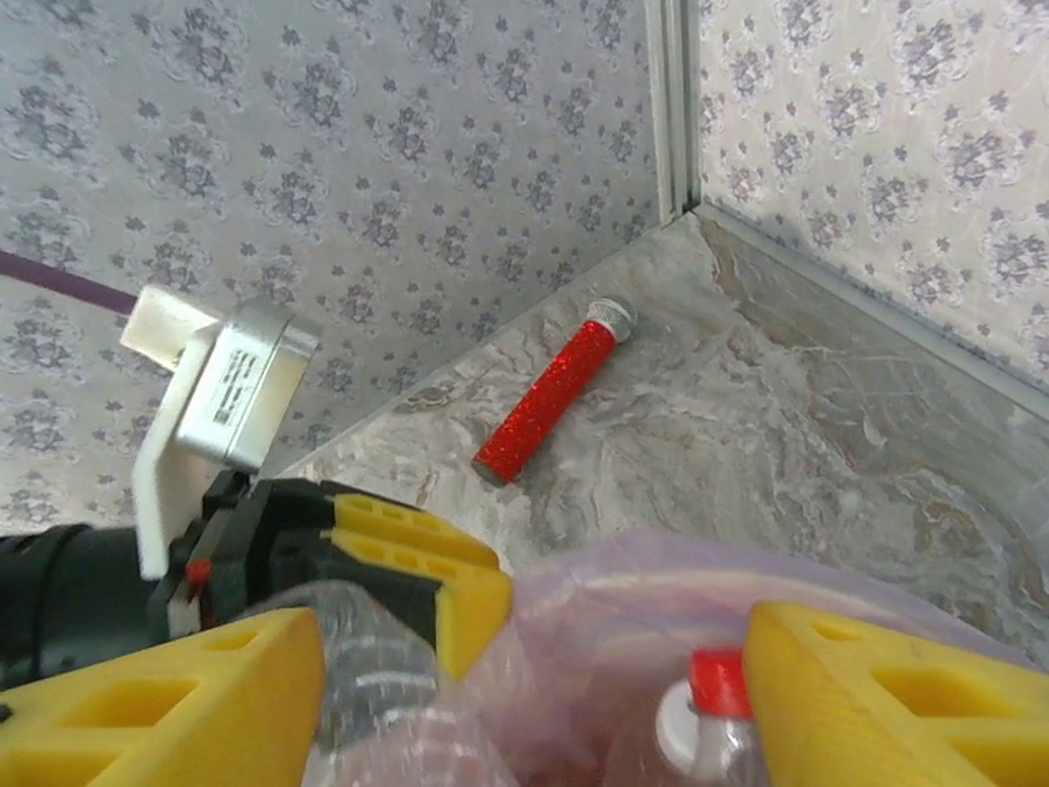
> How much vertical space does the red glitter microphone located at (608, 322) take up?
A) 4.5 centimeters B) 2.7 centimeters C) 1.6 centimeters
A
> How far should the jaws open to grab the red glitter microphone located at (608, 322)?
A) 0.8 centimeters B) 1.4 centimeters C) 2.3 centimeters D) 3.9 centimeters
D
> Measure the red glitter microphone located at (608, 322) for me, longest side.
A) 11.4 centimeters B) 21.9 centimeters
B
